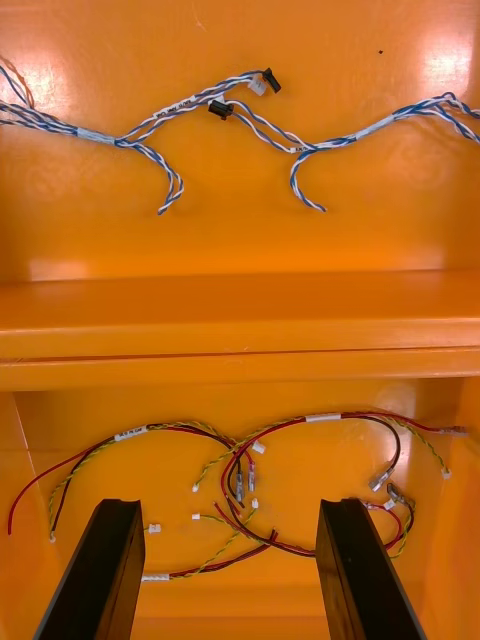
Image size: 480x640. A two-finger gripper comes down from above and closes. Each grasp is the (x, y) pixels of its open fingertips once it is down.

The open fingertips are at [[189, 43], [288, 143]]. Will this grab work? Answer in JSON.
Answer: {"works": false, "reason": "slips"}

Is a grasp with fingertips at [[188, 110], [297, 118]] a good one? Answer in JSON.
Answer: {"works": true}

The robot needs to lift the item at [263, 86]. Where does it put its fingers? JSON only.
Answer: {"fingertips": [[181, 131], [305, 57]]}

